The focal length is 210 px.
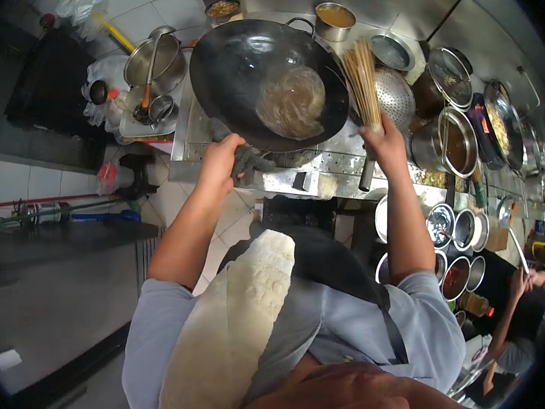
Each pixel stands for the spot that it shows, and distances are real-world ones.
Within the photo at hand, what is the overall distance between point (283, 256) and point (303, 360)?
12.3 cm

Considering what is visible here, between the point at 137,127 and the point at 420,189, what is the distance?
1.200 metres

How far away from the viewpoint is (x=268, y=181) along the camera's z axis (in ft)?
2.143

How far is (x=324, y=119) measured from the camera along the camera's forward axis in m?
0.542

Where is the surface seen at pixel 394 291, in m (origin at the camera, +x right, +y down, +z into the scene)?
(0.170, 0.121, 0.236)

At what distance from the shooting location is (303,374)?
0.455 feet

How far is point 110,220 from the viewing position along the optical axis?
1.387m

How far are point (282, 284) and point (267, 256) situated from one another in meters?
0.038

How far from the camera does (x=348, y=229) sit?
4.521 feet

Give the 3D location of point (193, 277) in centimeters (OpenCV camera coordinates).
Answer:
(-13.9, 13.3, 34.1)

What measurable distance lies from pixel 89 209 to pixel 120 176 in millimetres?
464

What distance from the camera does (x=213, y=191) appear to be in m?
0.328

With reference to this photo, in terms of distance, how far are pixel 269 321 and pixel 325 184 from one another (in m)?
0.545

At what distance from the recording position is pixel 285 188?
2.142ft

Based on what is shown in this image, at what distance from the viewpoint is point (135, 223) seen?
1.491 meters

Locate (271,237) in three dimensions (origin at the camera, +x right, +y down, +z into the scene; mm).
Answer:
(-1, 40, 253)

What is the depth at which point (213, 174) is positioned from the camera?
325 millimetres

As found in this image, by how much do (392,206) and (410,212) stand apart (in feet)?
0.145
